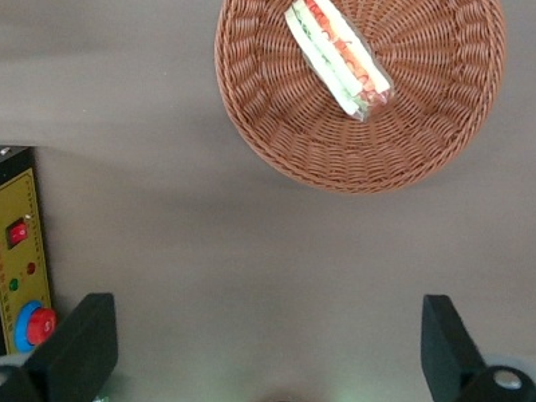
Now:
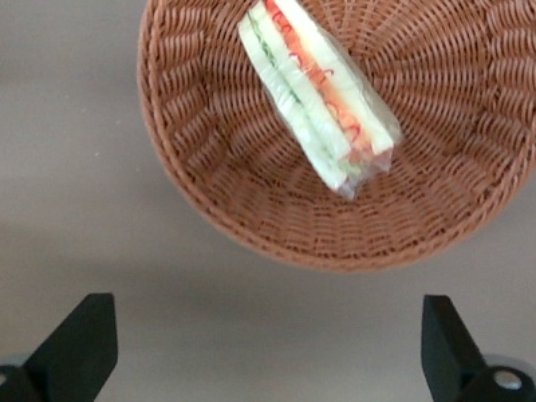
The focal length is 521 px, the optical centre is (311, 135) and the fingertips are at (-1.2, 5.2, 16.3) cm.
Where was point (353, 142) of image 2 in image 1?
[363, 84]
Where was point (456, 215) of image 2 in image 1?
[431, 154]
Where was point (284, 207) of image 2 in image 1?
[308, 148]
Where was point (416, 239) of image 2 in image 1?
[402, 170]
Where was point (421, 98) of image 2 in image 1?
[409, 71]
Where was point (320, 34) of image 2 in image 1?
[343, 18]
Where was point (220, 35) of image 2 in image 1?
[270, 21]
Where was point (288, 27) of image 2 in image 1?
[321, 14]
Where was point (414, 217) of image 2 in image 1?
[402, 157]
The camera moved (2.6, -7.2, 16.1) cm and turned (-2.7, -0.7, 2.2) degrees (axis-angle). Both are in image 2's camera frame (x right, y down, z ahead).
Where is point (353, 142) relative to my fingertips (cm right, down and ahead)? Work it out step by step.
Same point in image 1: (363, 84)
Lens distortion: small
Corrected for the turn = (363, 84) rotated by (2.7, 0.7, -2.2) degrees = (367, 57)
Shift in y = 57 - 142 = -85 px
Pixels from centre = 57 - 135 = -78 px
Depth = (focal length * move down - pixels from centre * move ahead) / shift = (521 * (-7.2) - (-78) * 16.1) / (-85) = (-3751.2 - (-1255.8)) / (-85) = -2495.4 / (-85) = 29.4 cm
Right of the camera = (x - centre x) * depth / focal length = (353 - 311) * 29.4 / 521 = 2.4 cm
Down from the camera = (y - centre y) * depth / focal length = (142 - 135) * 29.4 / 521 = 0.4 cm
Offset = (right, down, depth) - fingertips = (2.4, 0.4, 29.4) - (-1.2, 5.2, 16.3) = (3.6, -4.8, 13.1) cm
If I closed now, would that point be between the fingertips? no
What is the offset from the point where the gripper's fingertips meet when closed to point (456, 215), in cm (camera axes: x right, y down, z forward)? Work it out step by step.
Same point in image 1: (431, 154)
Lens distortion: small
Corrected for the turn = (431, 154) rotated by (2.7, 0.7, -2.2) degrees = (438, 125)
Shift in y = 125 - 215 = -90 px
Pixels from centre = 125 - 135 = -10 px
Depth = (focal length * move down - pixels from centre * move ahead) / shift = (521 * (-7.2) - (-10) * 16.1) / (-90) = (-3751.2 - (-161)) / (-90) = -3590.2 / (-90) = 39.9 cm
Right of the camera = (x - centre x) * depth / focal length = (456 - 311) * 39.9 / 521 = 11.1 cm
Down from the camera = (y - centre y) * depth / focal length = (215 - 135) * 39.9 / 521 = 6.1 cm
Offset = (right, down, depth) - fingertips = (11.1, 6.1, 39.9) - (-1.2, 5.2, 16.3) = (12.3, 0.9, 23.6) cm
If I closed now, would that point be between the fingertips? no
